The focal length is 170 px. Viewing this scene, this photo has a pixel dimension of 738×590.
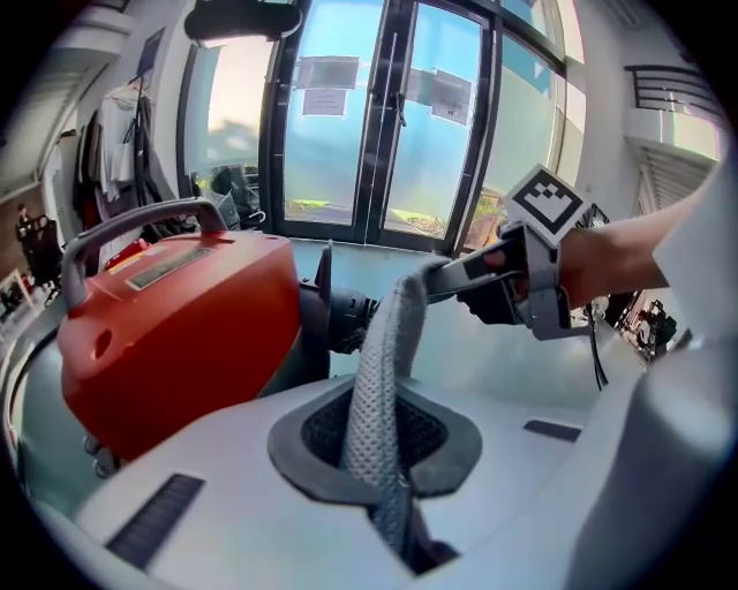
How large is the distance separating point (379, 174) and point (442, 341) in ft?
3.959

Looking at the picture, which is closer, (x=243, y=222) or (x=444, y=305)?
(x=444, y=305)

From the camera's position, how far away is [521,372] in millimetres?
526

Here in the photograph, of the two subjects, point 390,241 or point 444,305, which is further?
point 390,241

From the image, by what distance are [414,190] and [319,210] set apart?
76.7cm

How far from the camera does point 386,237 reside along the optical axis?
1.424 metres

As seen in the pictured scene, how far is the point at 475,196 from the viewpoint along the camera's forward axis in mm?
1186

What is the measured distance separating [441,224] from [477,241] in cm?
40.3

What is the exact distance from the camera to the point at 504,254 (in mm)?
125

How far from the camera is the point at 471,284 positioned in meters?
0.148

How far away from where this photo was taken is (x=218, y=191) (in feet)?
3.933

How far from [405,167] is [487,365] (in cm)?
135.6

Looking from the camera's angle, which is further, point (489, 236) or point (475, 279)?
point (489, 236)

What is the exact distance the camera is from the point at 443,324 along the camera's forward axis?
2.383 feet

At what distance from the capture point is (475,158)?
1.046 metres

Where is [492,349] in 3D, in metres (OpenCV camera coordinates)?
(0.520, 0.242, 0.622)

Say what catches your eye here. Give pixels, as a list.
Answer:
- vacuum cleaner (173, 333)
- dust bag (386, 357)

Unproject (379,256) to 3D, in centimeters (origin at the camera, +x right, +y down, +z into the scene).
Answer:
(8.0, -26.8, 127.1)
